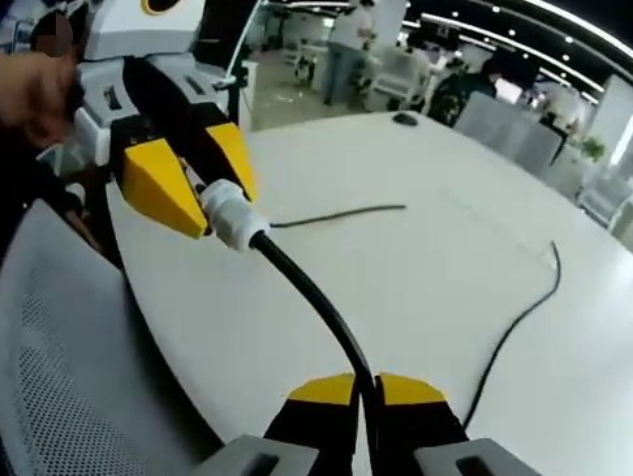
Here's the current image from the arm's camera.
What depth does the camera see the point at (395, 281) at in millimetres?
Looking through the camera, the point at (395, 281) is about 354 mm away.

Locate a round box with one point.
I don't see any round box in this image.

